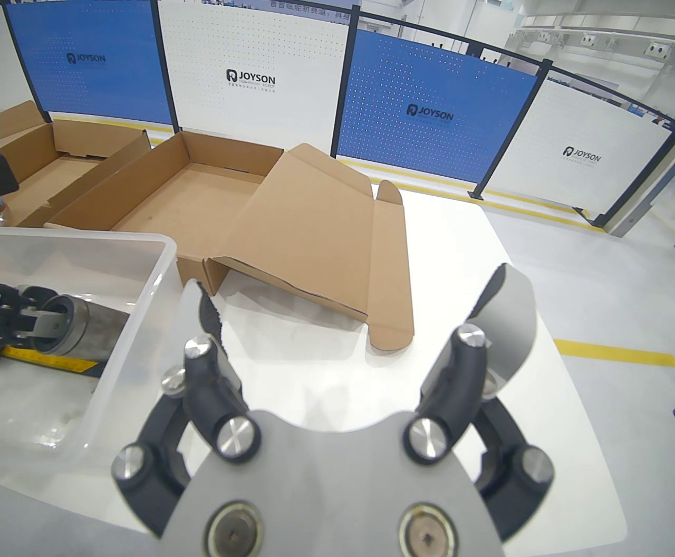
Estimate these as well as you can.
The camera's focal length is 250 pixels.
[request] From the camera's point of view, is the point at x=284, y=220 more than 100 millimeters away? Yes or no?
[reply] Yes
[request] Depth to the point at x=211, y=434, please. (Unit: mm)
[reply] 62 millimeters
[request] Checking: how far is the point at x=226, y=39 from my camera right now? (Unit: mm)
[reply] 1759 millimeters
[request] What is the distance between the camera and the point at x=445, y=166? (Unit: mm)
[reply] 2286 millimeters
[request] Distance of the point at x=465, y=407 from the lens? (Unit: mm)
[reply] 66 millimeters
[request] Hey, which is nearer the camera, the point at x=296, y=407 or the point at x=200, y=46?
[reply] The point at x=296, y=407
